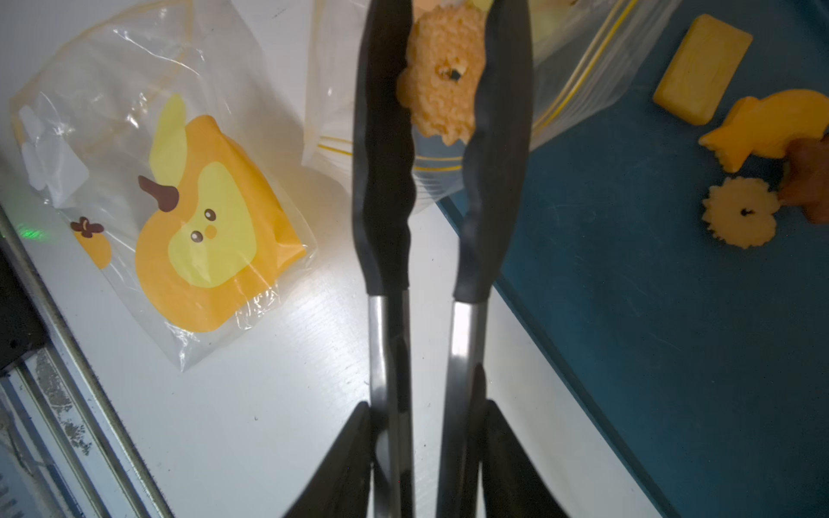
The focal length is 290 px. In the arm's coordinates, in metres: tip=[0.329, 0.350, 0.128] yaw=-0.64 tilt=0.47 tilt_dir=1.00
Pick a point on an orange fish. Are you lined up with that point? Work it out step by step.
Orange fish: at (764, 124)
Spot straight below the gripper: (422, 419)
Error right in the picture ≈ 0.206 m
Error up in the picture ≈ 0.126 m
Picture right, in the arm's axes = (cos(yaw), sin(yaw)) = (cos(-0.64), sin(-0.64)) = (0.802, -0.597)
Picture up, in the arm's axes = (-sin(yaw), cos(yaw)) = (0.597, 0.802)
Move = error right * picture right + error up * picture up = 0.206 * (0.802, -0.597) + 0.126 * (0.597, 0.802) = (0.240, -0.022) m
Target = tip + move = (0.329, 0.350) + (0.240, -0.022) = (0.569, 0.328) m
Distance to move = sqrt(0.240^2 + (-0.022)^2) = 0.241 m
Lined up (within 0.02 m)? 0.241 >= 0.02, so no
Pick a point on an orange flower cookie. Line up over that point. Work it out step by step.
Orange flower cookie: at (741, 203)
Spot straight below the gripper: (422, 419)
Error right in the picture ≈ 0.199 m
Error up in the picture ≈ 0.082 m
Picture right, in the arm's axes = (cos(yaw), sin(yaw)) = (cos(-0.64), sin(-0.64)) = (0.802, -0.597)
Picture up, in the arm's axes = (-sin(yaw), cos(yaw)) = (0.597, 0.802)
Move = error right * picture right + error up * picture up = 0.199 * (0.802, -0.597) + 0.082 * (0.597, 0.802) = (0.209, -0.053) m
Target = tip + move = (0.329, 0.350) + (0.209, -0.053) = (0.538, 0.297) m
Distance to move = sqrt(0.209^2 + (-0.053)^2) = 0.216 m
Already lined up (within 0.02 m)? 0.216 >= 0.02, so no
